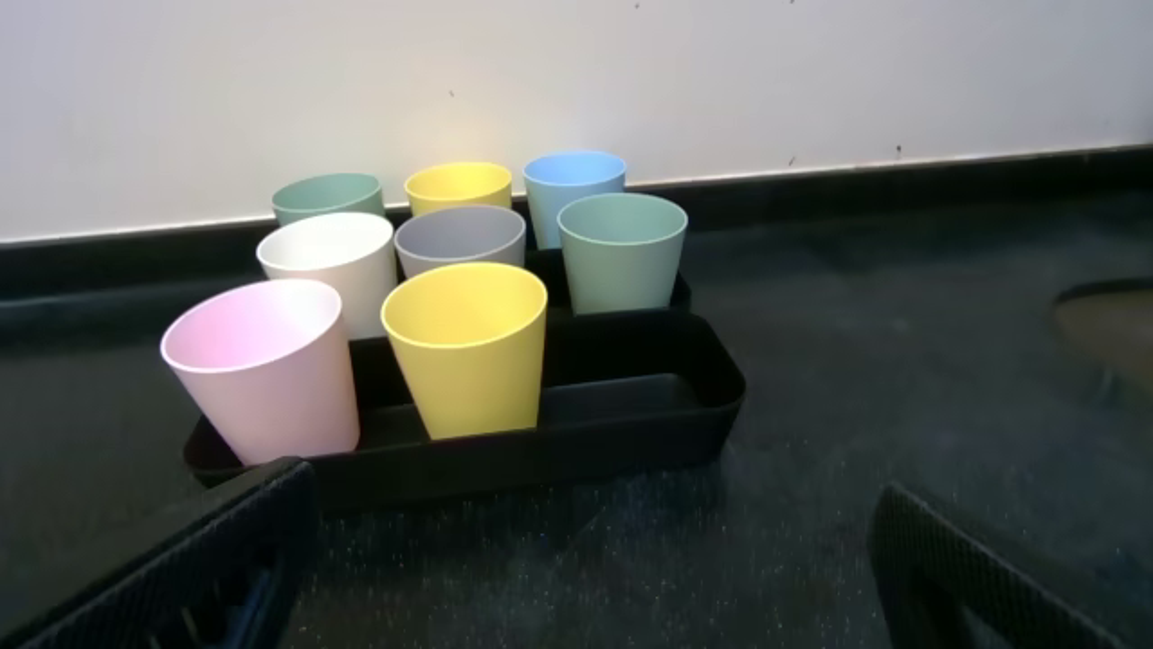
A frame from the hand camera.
<question>need width of the yellow cup at [462, 314]
Options: 1.8 cm | 4.2 cm | 2.7 cm | 6.4 cm</question>
<answer>6.4 cm</answer>
<question>need width of the green cup at [622, 228]
Options: 4.1 cm | 10.7 cm | 6.6 cm | 17.4 cm</question>
<answer>6.6 cm</answer>
<question>Give me the range from the camera to the black tray at [642, 393].
Options: 33.5 cm | 72.3 cm</question>
<answer>33.5 cm</answer>
